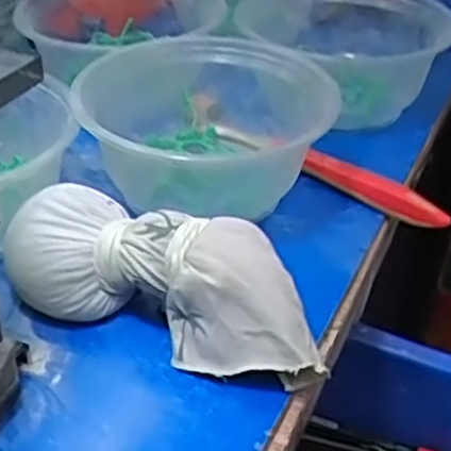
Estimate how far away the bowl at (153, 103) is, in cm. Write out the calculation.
Edges: (69, 103), (341, 103)
True size ≈ 14.8 cm
Apparent size = 341 − 69 = 272 px
Focal length ≈ 770 px
Distance = focal length × true size ÷ apparent size = 770 × 14.8 ÷ 272 = 41.9 cm
